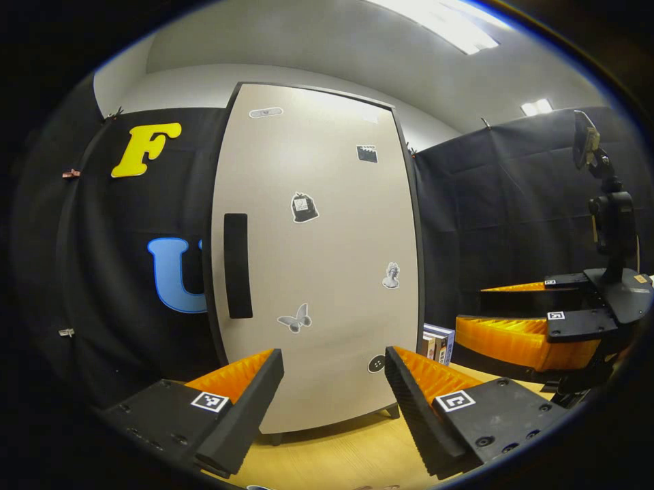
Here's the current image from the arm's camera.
Distance between the spot at pixel x=206, y=260 and the spot at pixel x=221, y=203 please
a. 2.8 centimetres
b. 1.5 centimetres
c. 10.1 centimetres
d. 5.3 centimetres
-> c
Distance between the spot at pixel x=366, y=269 and the spot at pixel x=484, y=266 please
a. 23.1 centimetres
b. 90.1 centimetres
c. 45.6 centimetres
d. 11.7 centimetres
-> b
Distance between the spot at pixel x=447, y=283 and the spot at pixel x=407, y=173 please
a. 90.6 centimetres
b. 164.8 centimetres
-> a
